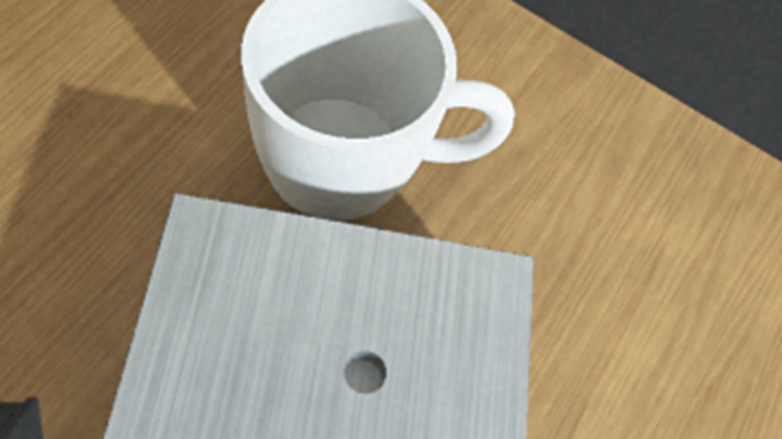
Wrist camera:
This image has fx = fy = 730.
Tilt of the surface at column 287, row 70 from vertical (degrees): 6°
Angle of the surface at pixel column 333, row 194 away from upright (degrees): 5°
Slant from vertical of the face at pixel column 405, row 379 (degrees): 90°
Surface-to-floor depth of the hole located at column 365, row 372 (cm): 1.1 centimeters
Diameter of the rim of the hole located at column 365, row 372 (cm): 1.3 centimeters
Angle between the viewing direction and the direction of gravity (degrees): 26°
